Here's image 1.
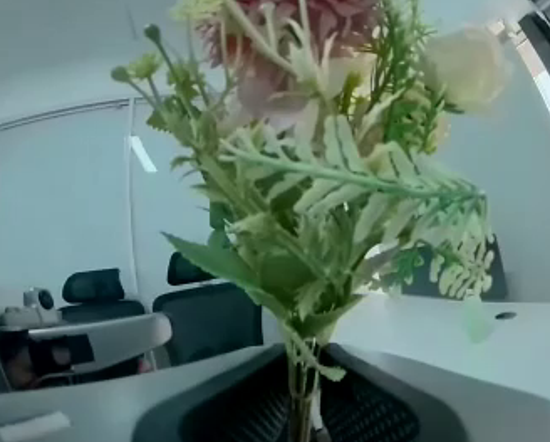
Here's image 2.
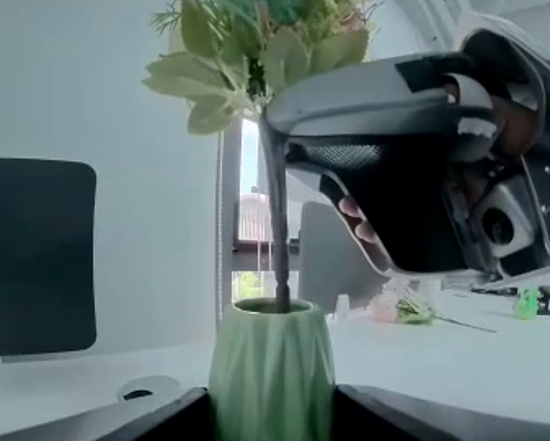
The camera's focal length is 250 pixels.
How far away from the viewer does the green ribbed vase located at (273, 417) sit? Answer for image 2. 6.2 centimeters
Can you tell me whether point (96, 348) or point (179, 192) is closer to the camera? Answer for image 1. point (96, 348)
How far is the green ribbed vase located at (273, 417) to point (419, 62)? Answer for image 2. 14.5 centimeters
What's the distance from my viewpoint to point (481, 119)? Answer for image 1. 76.3 centimeters
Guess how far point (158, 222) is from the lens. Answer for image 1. 148.9 centimeters
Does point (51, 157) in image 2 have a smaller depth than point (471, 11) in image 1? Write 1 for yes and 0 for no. 1
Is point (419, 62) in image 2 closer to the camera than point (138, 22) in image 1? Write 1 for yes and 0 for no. 1
